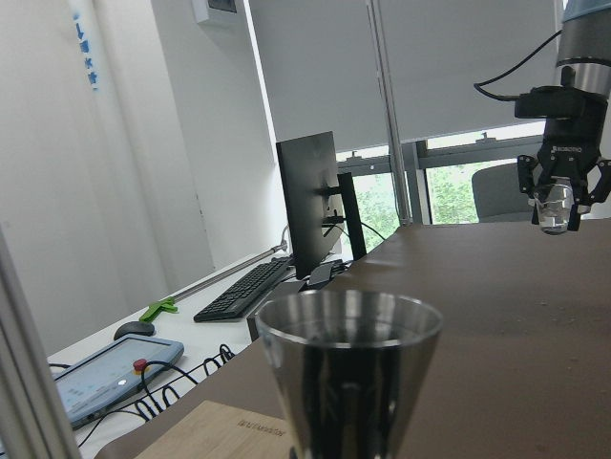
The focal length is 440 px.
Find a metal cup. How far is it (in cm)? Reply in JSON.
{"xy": [348, 354], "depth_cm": 9.6}
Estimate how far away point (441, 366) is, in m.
0.64
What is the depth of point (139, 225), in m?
2.59
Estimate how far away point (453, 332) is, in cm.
72.7
